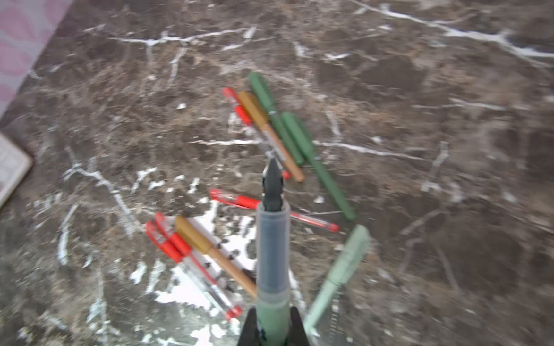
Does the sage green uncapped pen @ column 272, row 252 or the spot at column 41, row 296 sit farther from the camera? the spot at column 41, row 296
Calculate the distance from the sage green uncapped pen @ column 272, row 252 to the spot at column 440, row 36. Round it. 32cm
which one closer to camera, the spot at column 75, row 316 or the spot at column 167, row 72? the spot at column 75, row 316
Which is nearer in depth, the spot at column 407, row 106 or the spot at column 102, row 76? the spot at column 407, row 106
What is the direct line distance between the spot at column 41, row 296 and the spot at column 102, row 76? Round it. 32cm
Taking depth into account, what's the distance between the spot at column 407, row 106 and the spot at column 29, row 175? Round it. 55cm
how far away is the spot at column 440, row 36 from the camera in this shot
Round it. 27cm
